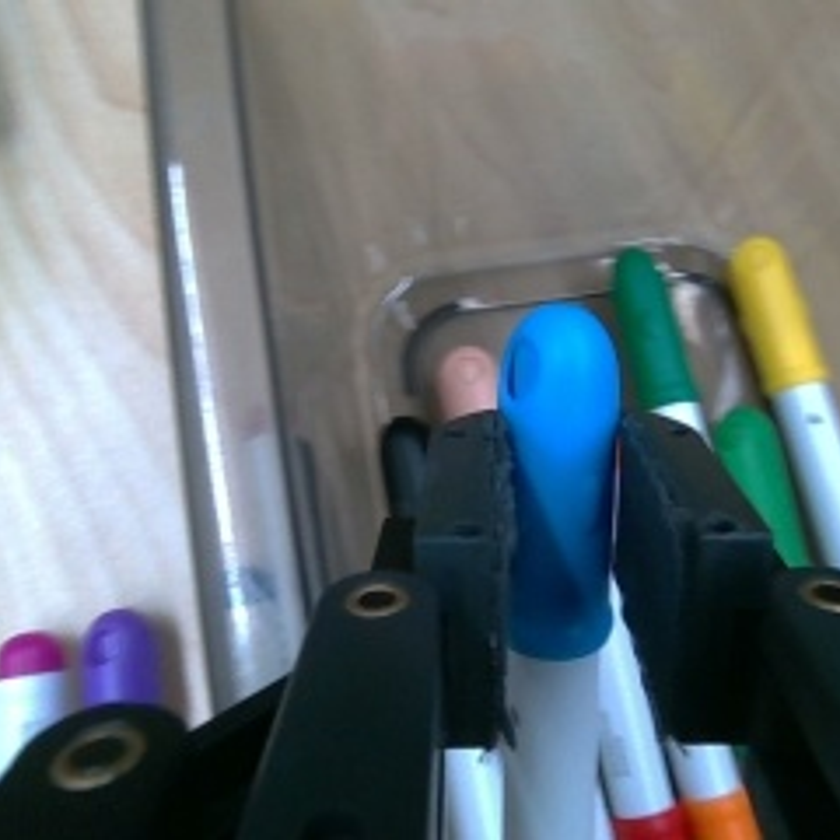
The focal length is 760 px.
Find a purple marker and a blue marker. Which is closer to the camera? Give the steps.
Purple marker: at (124, 673), depth ≈ 17.0 cm
Blue marker: at (561, 376), depth ≈ 9.9 cm
Depths: 9.9 < 17.0
Closer to the camera: blue marker
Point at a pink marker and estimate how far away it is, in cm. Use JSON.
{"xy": [29, 677], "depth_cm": 16.9}
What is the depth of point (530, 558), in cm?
9.7
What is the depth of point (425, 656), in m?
0.062
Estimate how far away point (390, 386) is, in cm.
21.2
